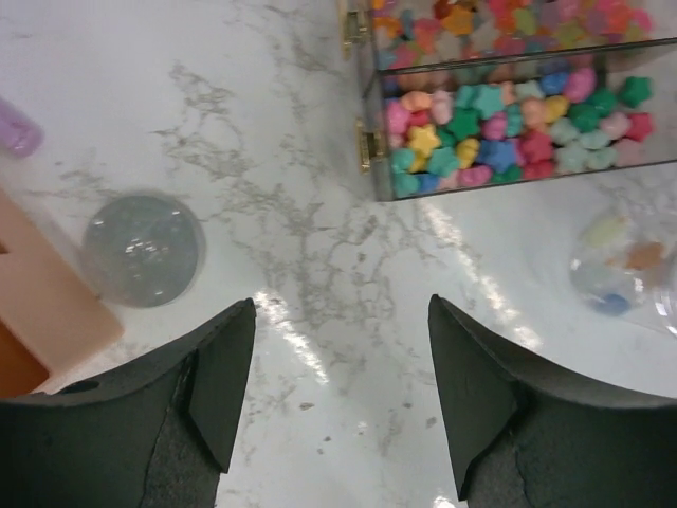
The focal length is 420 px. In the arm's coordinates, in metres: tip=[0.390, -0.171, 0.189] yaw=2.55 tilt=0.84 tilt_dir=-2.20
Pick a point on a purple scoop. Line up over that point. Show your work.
Purple scoop: at (22, 134)
Where the gripper would land: (331, 269)
Offset right in the image ≈ -0.214 m
Offset up in the image ≈ 0.096 m
Image right, in the arm's axes = (cos(yaw), sin(yaw)) = (cos(2.55), sin(2.55)) = (-0.830, 0.558)
Image up, in the arm's axes = (-sin(yaw), cos(yaw)) = (-0.558, -0.830)
Move = offset right * image right + offset up * image up = -0.214 * (-0.830, 0.558) + 0.096 * (-0.558, -0.830) = (0.124, -0.199) m
Goal = tip + move = (0.390, -0.171) + (0.124, -0.199) = (0.514, -0.370) m
Length of the move = sqrt(0.124^2 + (-0.199)^2) = 0.234 m
Already lined up (within 0.02 m)? 0.234 >= 0.02, so no
